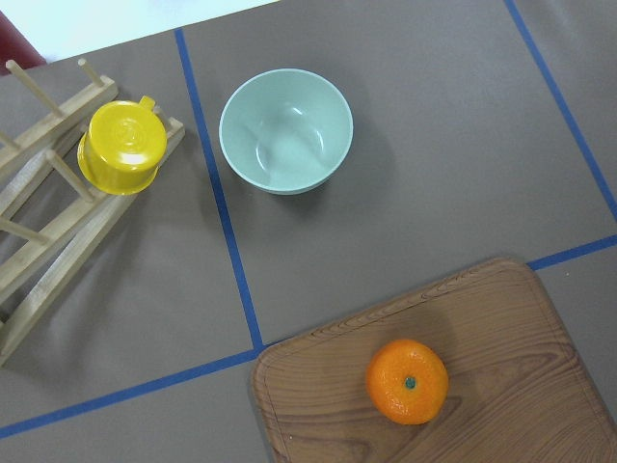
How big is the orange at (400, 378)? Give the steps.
Actual span ≈ 6.7 cm
Endpoints: (369, 363), (443, 400)
Span in the image = sqrt((443 - 369)^2 + (400 - 363)^2) = 83 px
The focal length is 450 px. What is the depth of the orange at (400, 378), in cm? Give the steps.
Distance from the camera = focal length * actual span / span in the image = 450 * 6.7 / 83 = 36.3 cm
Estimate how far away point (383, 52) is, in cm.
53.4
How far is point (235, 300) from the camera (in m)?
0.459
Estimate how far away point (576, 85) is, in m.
0.514
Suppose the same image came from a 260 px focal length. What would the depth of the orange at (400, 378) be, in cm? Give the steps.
Distance from the camera = focal length * actual span / span in the image = 260 * 6.7 / 83 = 21.0 cm
